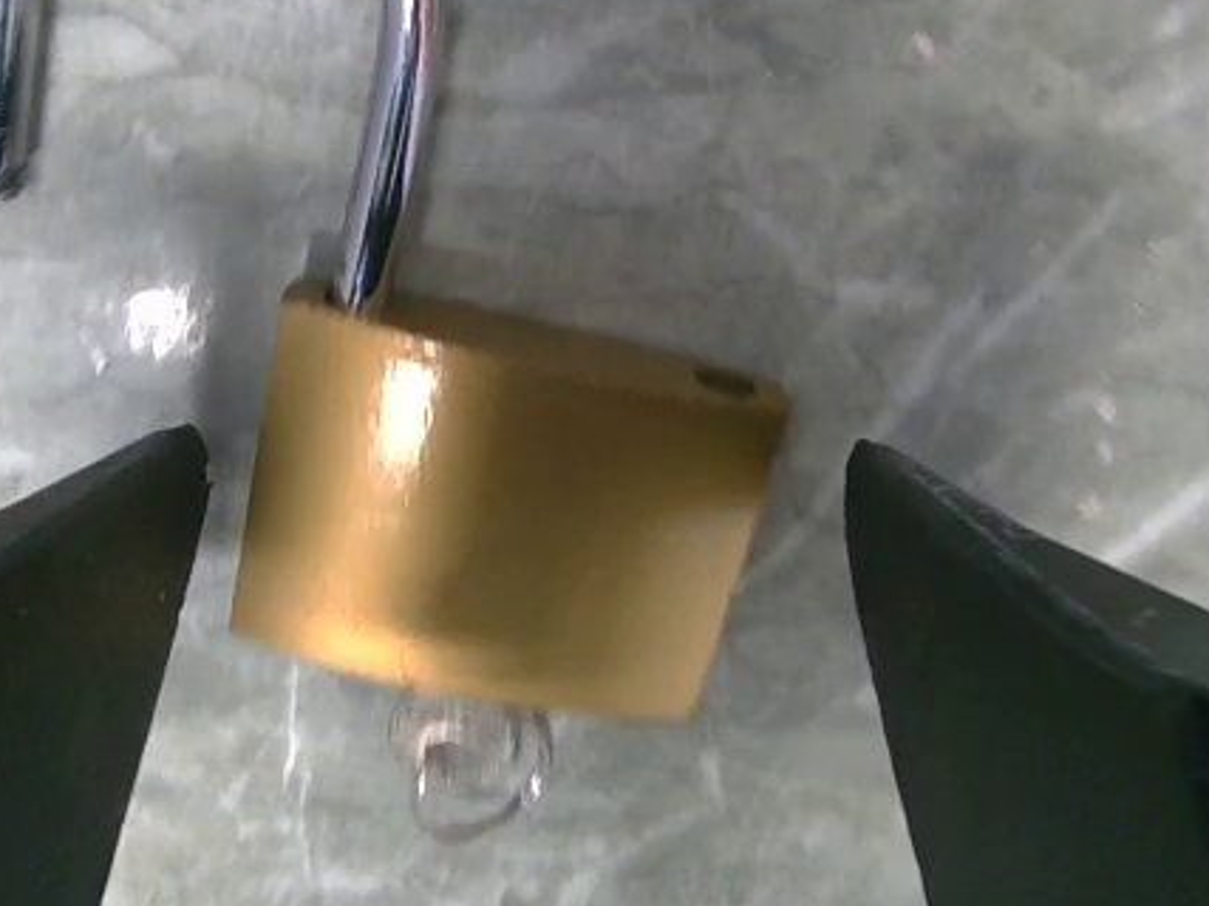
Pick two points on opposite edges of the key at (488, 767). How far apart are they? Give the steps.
Real span ≈ 2.1 cm
Opposite edges: (414, 767), (547, 767)
Span in pixels = 547 - 414 = 133 px
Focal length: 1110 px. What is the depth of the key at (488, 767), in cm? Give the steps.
Depth = focal length × real span / span in pixels = 1110 × 2.1 / 133 = 17.5 cm
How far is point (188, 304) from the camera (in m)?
0.150
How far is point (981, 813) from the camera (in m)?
0.100
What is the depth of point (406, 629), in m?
0.145
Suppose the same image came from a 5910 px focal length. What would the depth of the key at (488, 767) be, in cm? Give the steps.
Depth = focal length × real span / span in pixels = 5910 × 2.1 / 133 = 93.3 cm
